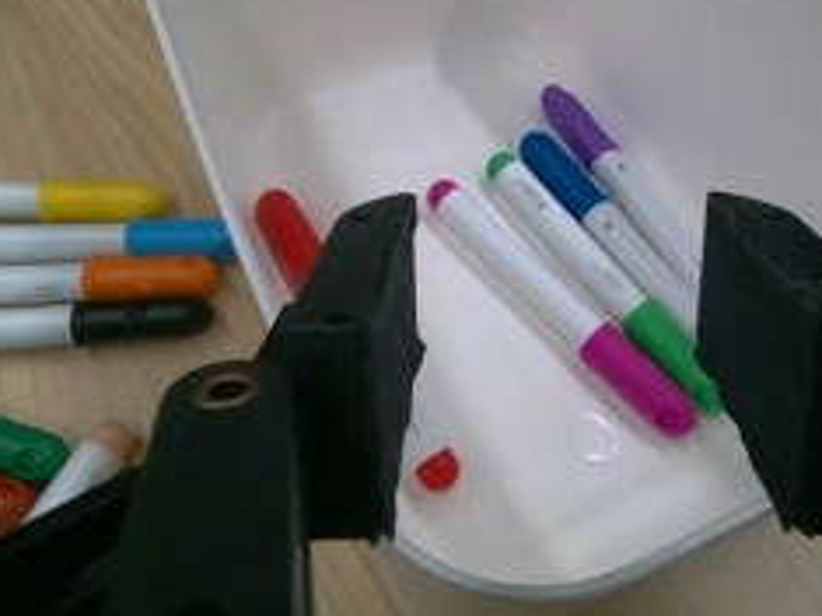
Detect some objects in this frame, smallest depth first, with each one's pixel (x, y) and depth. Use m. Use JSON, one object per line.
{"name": "orange marker", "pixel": [110, 446], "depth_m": 0.248}
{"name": "magenta marker", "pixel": [596, 341], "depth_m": 0.282}
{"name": "red marker", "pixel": [292, 239], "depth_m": 0.293}
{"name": "green marker", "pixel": [627, 306], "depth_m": 0.296}
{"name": "blue marker", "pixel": [554, 166], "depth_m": 0.324}
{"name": "purple marker", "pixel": [561, 110], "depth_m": 0.342}

